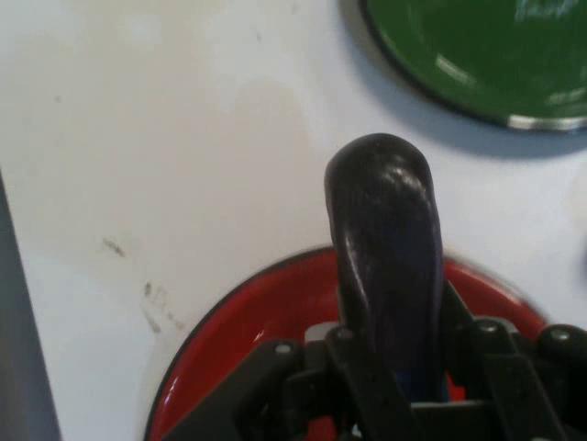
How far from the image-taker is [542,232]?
0.325 meters

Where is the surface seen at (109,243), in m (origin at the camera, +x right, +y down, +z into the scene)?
(-0.115, 0.014, 0.348)

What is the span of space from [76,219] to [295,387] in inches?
10.50

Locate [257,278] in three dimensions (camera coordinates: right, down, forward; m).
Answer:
(-0.020, 0.032, 0.300)

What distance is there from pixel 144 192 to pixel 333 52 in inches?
5.87

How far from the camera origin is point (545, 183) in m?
0.329

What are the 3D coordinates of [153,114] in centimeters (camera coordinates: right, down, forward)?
(-9.1, -6.8, 35.9)

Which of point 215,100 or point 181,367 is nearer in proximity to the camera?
point 181,367

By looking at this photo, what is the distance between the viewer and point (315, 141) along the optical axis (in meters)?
0.347

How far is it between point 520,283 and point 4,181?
0.325 m

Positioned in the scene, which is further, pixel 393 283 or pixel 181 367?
pixel 181 367

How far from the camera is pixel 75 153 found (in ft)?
1.179

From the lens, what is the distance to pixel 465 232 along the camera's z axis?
1.081ft

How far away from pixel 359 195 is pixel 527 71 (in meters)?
0.222

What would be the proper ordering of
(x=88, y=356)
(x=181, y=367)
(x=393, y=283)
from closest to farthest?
(x=393, y=283)
(x=181, y=367)
(x=88, y=356)

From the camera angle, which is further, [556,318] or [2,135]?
[2,135]

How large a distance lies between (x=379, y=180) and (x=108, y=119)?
0.826 ft

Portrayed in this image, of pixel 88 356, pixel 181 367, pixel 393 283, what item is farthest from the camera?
pixel 88 356

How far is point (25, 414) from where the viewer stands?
33.5 cm

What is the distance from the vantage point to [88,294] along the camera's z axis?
1.128ft

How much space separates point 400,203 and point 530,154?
0.206 m

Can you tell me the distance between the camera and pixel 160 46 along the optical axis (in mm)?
366

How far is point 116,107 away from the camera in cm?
36.2
